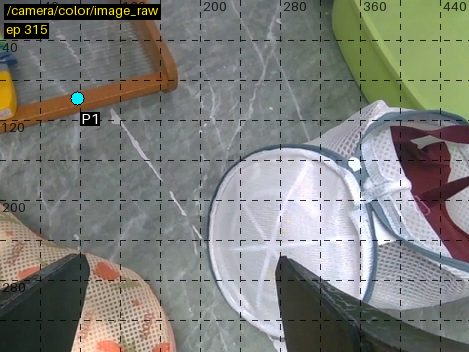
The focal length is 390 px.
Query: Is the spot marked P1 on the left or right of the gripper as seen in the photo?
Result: left
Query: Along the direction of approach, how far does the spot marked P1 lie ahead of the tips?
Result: 25.8 centimetres
